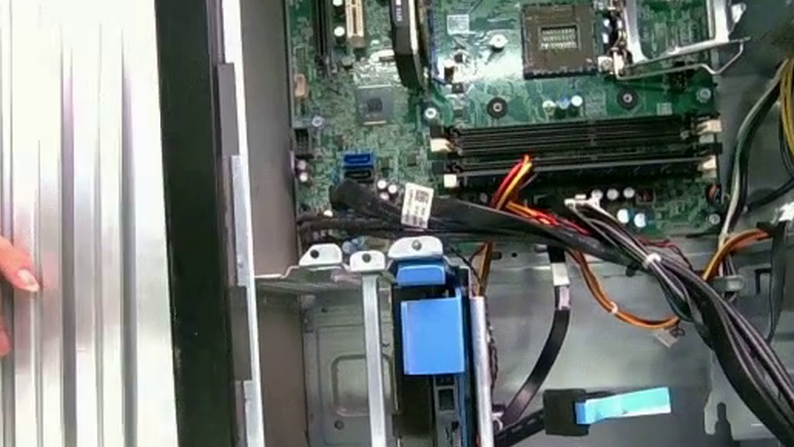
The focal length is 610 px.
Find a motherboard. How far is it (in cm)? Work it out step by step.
Position in the image: (457, 53)
Endpoints: (292, 83), (713, 83)
Apparent size = 713 - 292 = 421 px
Actual size ≈ 24.2 cm
Distance from the camera = focal length · actual size / apparent size = 610 · 24.2 / 421 = 35.1 cm
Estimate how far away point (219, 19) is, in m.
0.207
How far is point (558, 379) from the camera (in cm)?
36.7
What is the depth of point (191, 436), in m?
0.199
